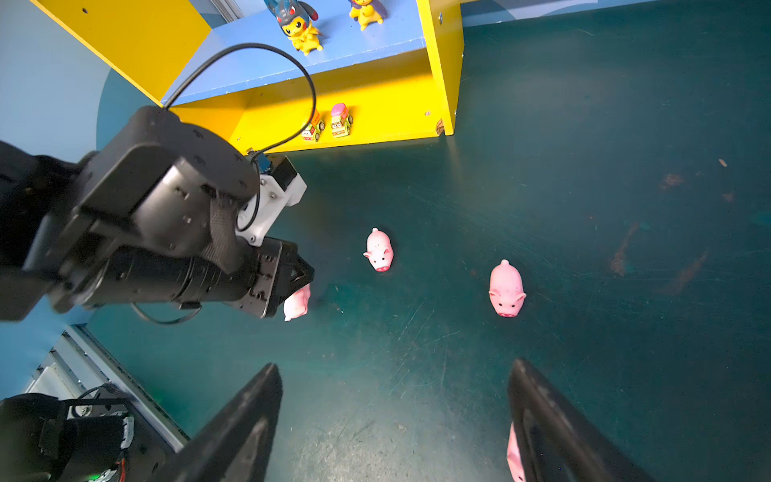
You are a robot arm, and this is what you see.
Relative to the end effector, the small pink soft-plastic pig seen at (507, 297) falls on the right.
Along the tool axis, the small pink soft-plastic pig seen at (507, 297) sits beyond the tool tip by 14.8 cm.
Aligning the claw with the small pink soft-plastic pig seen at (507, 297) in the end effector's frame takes 11.8 cm to the right and 9.0 cm down.
